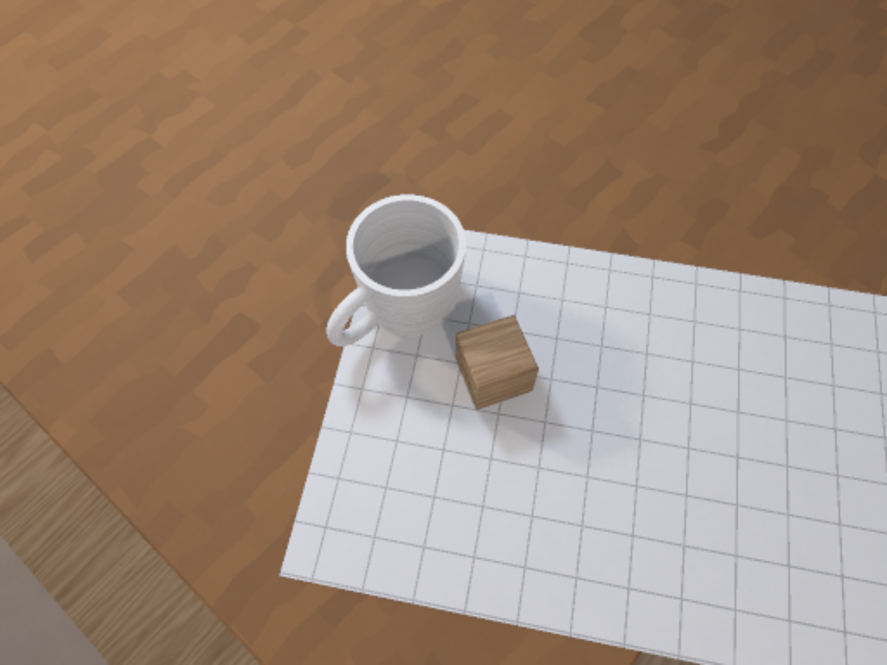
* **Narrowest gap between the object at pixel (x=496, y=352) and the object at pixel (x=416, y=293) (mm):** 21
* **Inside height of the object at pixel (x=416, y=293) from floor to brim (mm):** 61
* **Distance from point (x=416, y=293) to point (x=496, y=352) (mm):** 60
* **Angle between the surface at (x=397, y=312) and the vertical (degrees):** 4
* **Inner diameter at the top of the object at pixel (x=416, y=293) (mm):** 64
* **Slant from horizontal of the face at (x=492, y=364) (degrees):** 0
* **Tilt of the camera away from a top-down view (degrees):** 26
